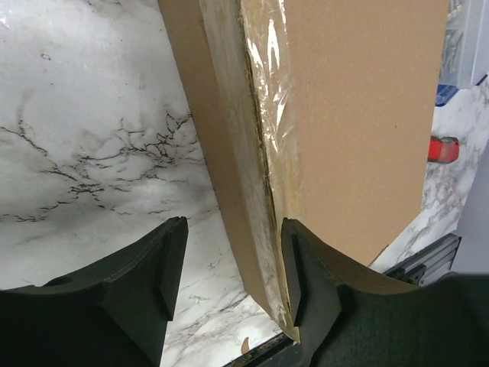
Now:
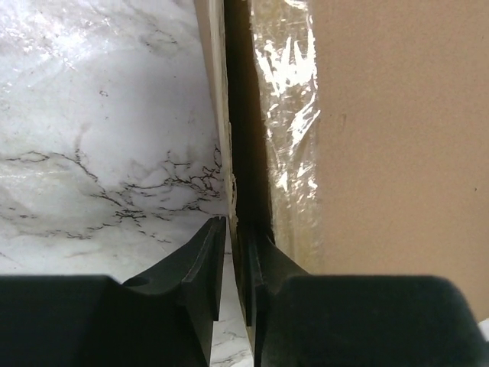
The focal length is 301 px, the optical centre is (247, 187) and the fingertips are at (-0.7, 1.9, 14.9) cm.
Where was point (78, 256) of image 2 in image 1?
[32, 241]
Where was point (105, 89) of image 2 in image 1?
[47, 52]
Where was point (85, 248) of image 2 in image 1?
[40, 231]
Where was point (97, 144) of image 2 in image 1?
[43, 114]
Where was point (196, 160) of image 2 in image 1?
[150, 127]
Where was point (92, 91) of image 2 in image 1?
[31, 54]
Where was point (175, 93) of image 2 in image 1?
[123, 57]
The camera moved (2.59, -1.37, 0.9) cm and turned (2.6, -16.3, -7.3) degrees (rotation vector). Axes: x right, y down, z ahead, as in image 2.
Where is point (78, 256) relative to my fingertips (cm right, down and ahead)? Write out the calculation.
Same point in image 1: (32, 241)
Lens distortion: small
Without the rotation = (32, 241) rotated by (-2.6, 16.3, 7.3) degrees = (136, 227)
Shift in x = 136 - 78 = 58 px
Pixels from centre = 136 - 247 = -111 px
Depth = (focal length * move right - pixels from centre * move ahead) / shift = (301 * 2.59 - (-111) * 0.9) / 58 = (779.59 - (-99.9)) / 58 = 879.49 / 58 = 15.2 cm
Right of the camera = (x - centre x) * depth / focal length = (78 - 247) * 15.2 / 301 = -8.5 cm
Down from the camera = (y - centre y) * depth / focal length = (256 - 187) * 15.2 / 301 = 3.5 cm
Offset = (right, down, depth) - fingertips = (-8.5, 3.5, 15.2) - (-0.7, 1.9, 14.9) = (-7.8, 1.6, 0.3) cm
Between the fingers? no
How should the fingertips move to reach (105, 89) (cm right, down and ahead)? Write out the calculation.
Same point in image 1: (47, 52)
Lens distortion: small
Without the rotation = (47, 52) rotated by (-2.6, 16.3, 7.3) degrees = (170, 67)
Shift in x = 170 - 105 = 65 px
Pixels from centre = 170 - 247 = -77 px
Depth = (focal length * move right - pixels from centre * move ahead) / shift = (301 * 2.59 - (-77) * 0.9) / 65 = (779.59 - (-69.3)) / 65 = 848.89 / 65 = 13.1 cm
Right of the camera = (x - centre x) * depth / focal length = (105 - 247) * 13.1 / 301 = -6.2 cm
Down from the camera = (y - centre y) * depth / focal length = (89 - 187) * 13.1 / 301 = -4.3 cm
Offset = (right, down, depth) - fingertips = (-6.2, -4.3, 13.1) - (-0.7, 1.9, 14.9) = (-5.5, -6.2, -1.8) cm
Between the fingers? no
